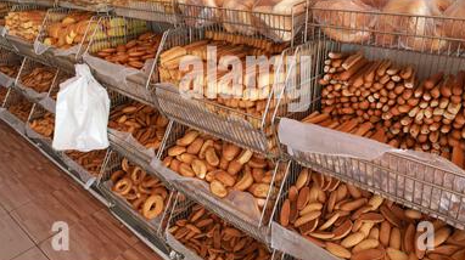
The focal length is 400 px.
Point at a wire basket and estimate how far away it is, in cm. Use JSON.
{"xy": [308, 247], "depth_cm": 130.2}
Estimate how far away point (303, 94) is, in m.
1.449
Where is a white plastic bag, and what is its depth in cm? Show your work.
Position in the image: (82, 113)
Endpoints: (79, 150), (84, 65)
Size in the image = √((84 - 79)² + (150 - 65)²) = 85 px
True size ≈ 44.7 cm
Depth = focal length × true size / size in the image = 400 × 44.7 / 85 = 210.4 cm
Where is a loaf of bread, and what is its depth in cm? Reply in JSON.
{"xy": [284, 4], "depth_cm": 133.4}
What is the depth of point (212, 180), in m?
1.628
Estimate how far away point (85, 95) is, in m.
2.091
